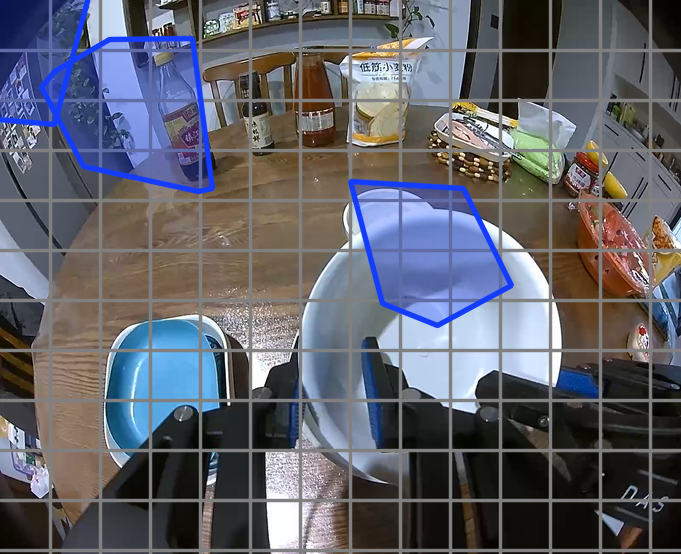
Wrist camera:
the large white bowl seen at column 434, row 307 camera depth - 137 mm
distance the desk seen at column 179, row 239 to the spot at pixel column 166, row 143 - 1257 mm
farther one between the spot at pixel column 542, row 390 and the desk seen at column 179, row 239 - the desk seen at column 179, row 239
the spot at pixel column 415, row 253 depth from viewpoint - 122 mm
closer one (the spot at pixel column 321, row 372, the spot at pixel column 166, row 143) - the spot at pixel column 321, row 372
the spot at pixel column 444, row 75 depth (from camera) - 1101 mm
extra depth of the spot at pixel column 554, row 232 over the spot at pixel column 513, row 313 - 184 mm
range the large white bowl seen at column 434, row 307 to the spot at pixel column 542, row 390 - 76 mm
